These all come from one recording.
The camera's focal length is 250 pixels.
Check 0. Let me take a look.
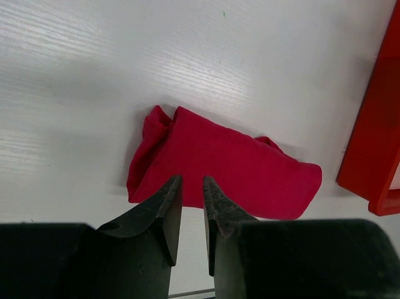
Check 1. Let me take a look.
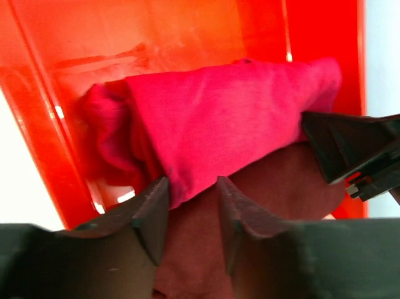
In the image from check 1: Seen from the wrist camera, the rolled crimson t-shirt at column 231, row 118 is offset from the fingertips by 2.8 cm to the right.
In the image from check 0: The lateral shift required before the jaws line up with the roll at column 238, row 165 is 4.4 cm to the right.
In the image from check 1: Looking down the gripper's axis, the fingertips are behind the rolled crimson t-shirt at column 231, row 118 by 4.9 cm.
